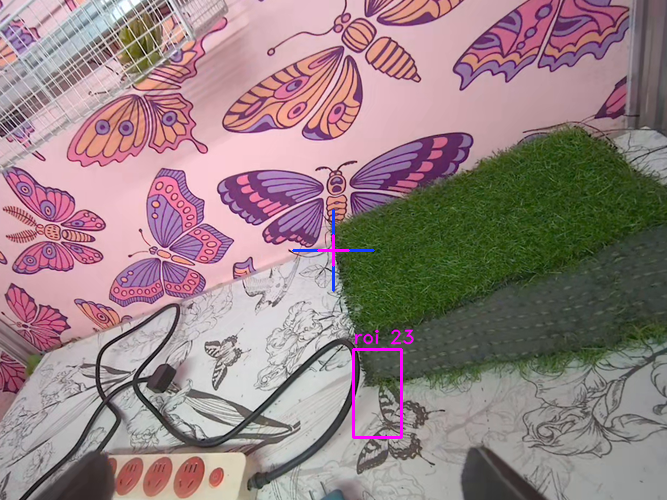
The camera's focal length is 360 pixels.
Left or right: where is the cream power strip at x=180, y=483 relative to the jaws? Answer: Left
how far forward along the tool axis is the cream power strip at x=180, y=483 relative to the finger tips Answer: 17.6 cm
